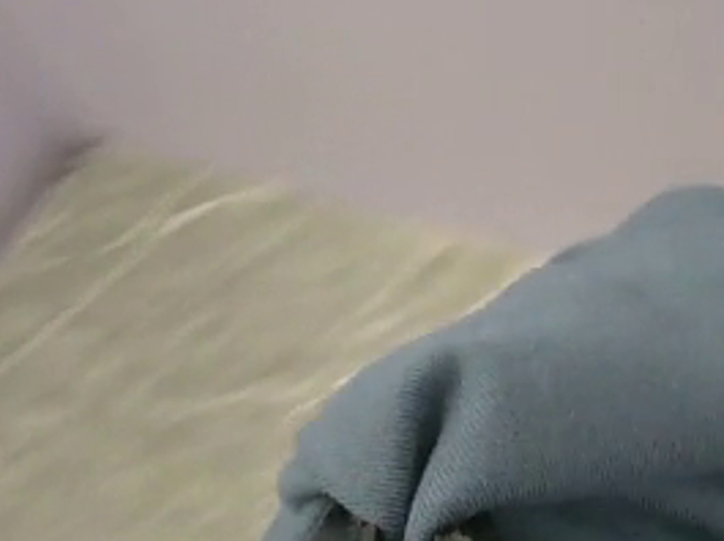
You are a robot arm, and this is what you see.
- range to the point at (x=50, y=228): 89.0 centimeters
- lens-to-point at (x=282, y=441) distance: 68.5 centimeters
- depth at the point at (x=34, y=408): 77.9 centimeters
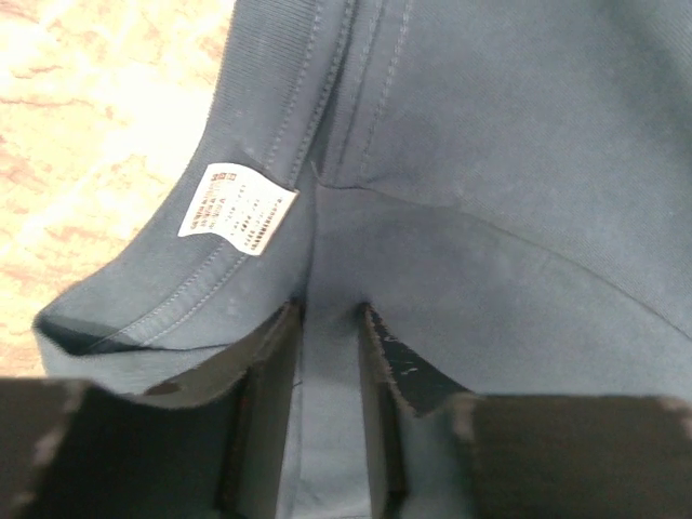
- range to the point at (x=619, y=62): 12.5 centimeters
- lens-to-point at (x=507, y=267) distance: 15.5 centimeters
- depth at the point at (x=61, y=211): 13.7 centimeters
